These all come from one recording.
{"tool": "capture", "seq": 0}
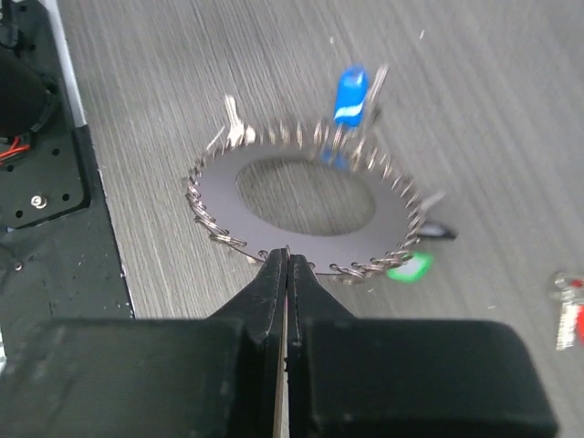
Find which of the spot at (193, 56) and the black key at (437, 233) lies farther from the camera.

spot at (193, 56)

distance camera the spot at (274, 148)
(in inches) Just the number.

10.5

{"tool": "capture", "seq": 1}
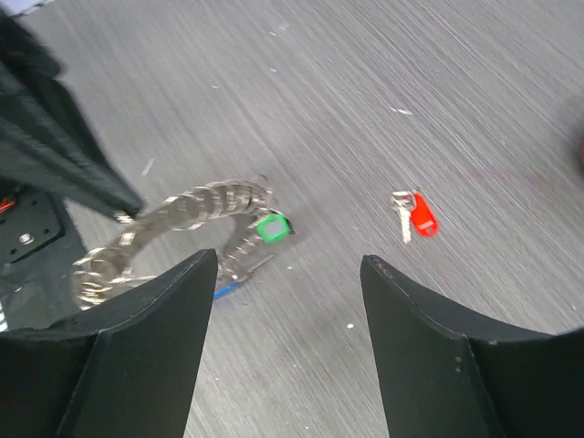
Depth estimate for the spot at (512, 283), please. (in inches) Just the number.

13.2

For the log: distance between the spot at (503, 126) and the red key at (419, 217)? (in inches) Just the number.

5.6

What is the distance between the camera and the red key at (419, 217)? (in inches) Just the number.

14.2

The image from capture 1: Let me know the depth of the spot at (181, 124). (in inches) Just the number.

16.4

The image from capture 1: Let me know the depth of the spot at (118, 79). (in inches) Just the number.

17.5

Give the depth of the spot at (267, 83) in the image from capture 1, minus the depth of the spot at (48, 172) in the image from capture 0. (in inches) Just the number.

5.6

